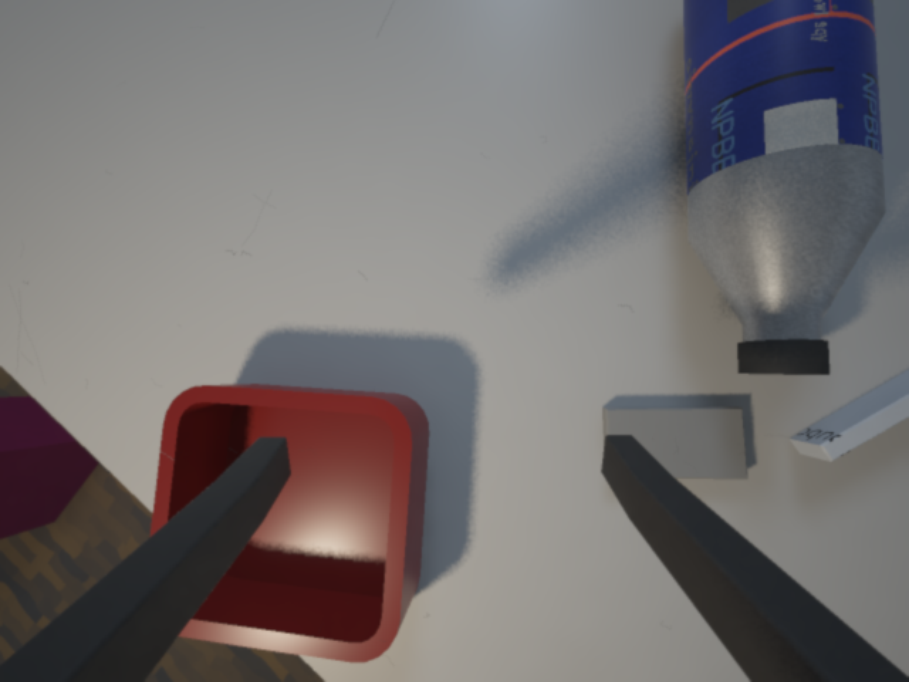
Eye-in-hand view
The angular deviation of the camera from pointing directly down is 9°.
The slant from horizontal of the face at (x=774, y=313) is 43°.
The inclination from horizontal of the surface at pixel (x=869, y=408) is 89°.
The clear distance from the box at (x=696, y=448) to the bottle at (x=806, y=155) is 2 cm.
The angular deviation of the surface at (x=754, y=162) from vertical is 49°.
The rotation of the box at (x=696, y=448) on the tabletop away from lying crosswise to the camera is 1°.
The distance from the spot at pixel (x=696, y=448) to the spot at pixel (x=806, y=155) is 13 cm.
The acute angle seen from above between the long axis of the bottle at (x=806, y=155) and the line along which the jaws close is 88°.
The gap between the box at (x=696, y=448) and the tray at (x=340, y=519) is 9 cm.
